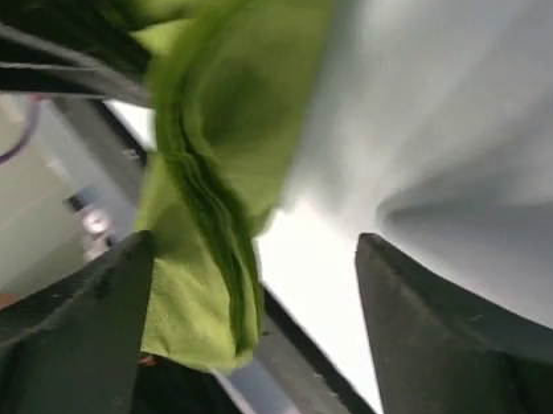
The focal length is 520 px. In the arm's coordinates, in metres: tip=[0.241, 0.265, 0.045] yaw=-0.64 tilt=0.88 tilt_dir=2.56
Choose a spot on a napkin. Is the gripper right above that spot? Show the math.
Napkin: at (207, 204)
Spot straight below the gripper: (254, 239)
Gap right in the picture ≈ -0.006 m
Gap up in the picture ≈ 0.023 m
Picture right, in the arm's axes = (cos(yaw), sin(yaw)) = (cos(-0.64), sin(-0.64)) = (0.802, -0.597)
Picture up, in the arm's axes = (-sin(yaw), cos(yaw)) = (0.597, 0.802)
Move = gap right × picture right + gap up × picture up = -0.006 × (0.802, -0.597) + 0.023 × (0.597, 0.802) = (0.009, 0.022) m
Target = tip + move = (0.241, 0.265) + (0.009, 0.022) = (0.250, 0.287) m
Length of the move = √(0.009² + 0.022²) = 0.024 m
Lined up (within 0.02 m)? 0.024 ≥ 0.02, so no
